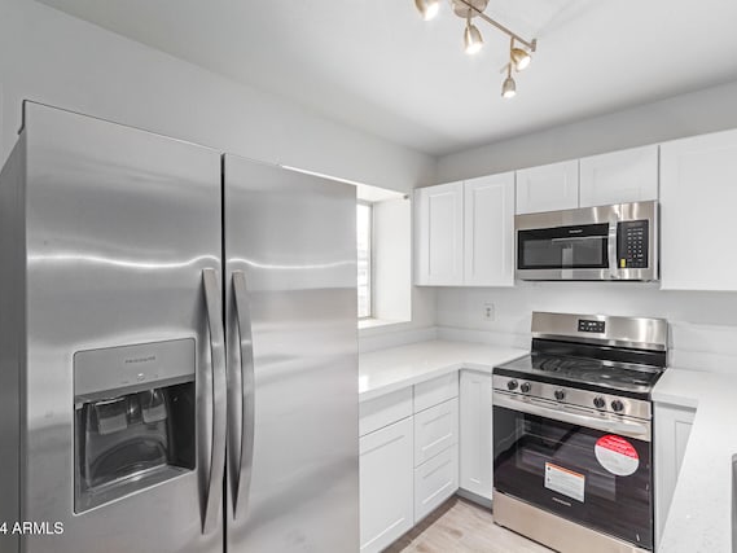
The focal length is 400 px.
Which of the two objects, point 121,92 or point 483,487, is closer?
point 121,92

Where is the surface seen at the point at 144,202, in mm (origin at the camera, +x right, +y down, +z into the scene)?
(-559, -184, 1028)

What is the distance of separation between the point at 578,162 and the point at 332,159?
4.77ft

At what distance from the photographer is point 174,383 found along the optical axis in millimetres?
1079

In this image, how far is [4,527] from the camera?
1.07 metres

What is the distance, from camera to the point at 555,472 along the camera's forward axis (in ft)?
6.59

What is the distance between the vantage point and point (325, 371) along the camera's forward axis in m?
1.47

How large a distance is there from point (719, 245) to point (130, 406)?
8.06ft

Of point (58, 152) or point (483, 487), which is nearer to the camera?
point (58, 152)

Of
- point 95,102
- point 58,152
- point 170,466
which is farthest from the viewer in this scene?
point 95,102

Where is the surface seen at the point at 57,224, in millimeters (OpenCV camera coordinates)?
(-674, -112, 903)

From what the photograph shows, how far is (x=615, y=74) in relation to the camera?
192 centimetres

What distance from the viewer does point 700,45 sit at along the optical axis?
5.47 feet

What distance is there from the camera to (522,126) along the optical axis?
8.59ft

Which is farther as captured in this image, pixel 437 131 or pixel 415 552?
pixel 437 131

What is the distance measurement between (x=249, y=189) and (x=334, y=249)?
0.40m

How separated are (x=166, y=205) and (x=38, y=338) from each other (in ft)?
1.33

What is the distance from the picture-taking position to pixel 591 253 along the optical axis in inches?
85.2

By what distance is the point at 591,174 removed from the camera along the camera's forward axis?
221 centimetres

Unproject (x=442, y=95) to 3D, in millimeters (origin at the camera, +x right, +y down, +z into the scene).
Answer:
(407, -991, 2174)

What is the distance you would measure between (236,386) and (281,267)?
1.28ft

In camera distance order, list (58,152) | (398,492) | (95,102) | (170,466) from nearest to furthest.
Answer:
(58,152), (170,466), (95,102), (398,492)

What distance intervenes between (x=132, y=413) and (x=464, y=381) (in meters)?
1.82
